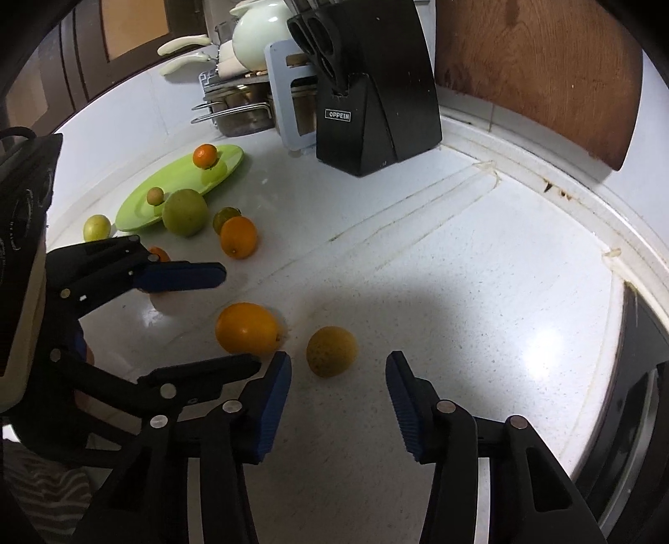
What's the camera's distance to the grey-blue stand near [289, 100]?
9.9 in
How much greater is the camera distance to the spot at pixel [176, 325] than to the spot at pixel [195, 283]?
1.1 in
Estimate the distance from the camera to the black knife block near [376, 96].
7.9 in
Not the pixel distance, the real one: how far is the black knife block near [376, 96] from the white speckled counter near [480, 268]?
7.4 in
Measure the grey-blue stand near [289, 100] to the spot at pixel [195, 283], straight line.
10.0 in
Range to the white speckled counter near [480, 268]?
7.0 in
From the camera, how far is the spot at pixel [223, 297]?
7.1 in
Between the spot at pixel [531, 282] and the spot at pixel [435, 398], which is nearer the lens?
the spot at pixel [435, 398]
